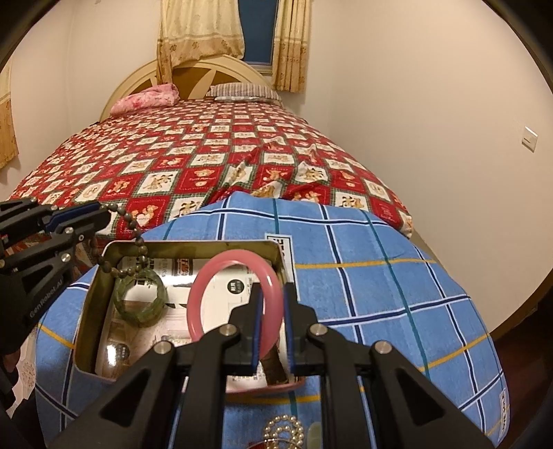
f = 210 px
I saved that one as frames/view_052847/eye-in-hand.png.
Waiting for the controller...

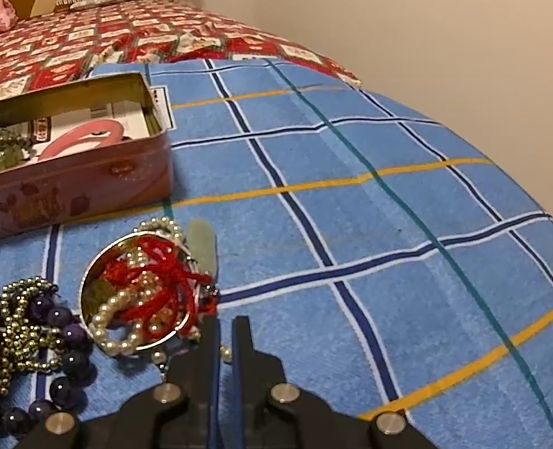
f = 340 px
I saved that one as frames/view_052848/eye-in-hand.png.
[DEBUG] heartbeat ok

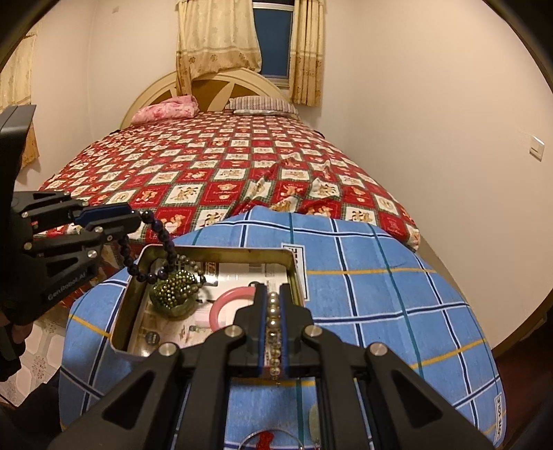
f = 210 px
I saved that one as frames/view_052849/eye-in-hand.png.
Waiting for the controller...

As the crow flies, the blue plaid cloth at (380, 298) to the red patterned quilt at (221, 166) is 52 centimetres.
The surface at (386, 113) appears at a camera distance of 145 centimetres.
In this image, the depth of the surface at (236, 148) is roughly 80 centimetres.
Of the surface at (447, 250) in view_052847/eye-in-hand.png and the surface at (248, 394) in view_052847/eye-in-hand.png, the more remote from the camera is the surface at (447, 250) in view_052847/eye-in-hand.png.
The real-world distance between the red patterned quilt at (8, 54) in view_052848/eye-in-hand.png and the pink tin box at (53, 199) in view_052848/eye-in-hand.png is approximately 87 centimetres.
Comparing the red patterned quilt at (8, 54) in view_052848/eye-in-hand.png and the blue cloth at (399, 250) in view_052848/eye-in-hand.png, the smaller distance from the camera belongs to the blue cloth.
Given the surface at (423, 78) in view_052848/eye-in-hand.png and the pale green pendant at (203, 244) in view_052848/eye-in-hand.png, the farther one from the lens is the surface at (423, 78) in view_052848/eye-in-hand.png.
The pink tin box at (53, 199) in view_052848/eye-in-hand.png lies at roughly 18 centimetres from the camera.
